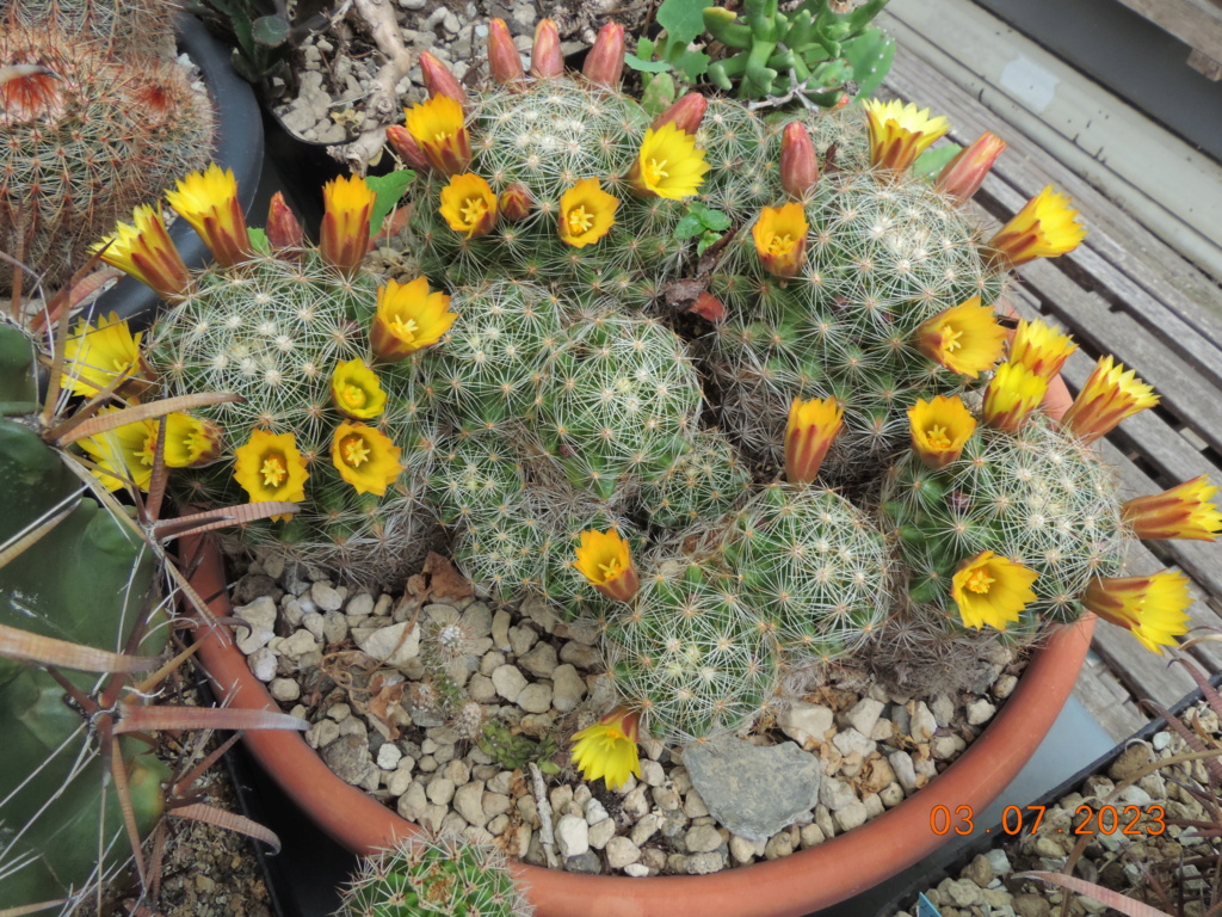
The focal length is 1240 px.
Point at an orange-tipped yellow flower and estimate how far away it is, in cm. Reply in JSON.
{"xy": [1037, 232], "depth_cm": 32.0}
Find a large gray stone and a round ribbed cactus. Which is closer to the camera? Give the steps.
Large gray stone: pixel (754, 783), depth ≈ 32.5 cm
Round ribbed cactus: pixel (295, 399), depth ≈ 29.0 cm
Comparison: 29.0 < 32.5
Closer: round ribbed cactus
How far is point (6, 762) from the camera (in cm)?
25.0
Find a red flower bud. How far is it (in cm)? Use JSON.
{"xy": [798, 161], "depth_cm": 31.9}
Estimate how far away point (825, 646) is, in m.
0.300
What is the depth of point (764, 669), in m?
0.299
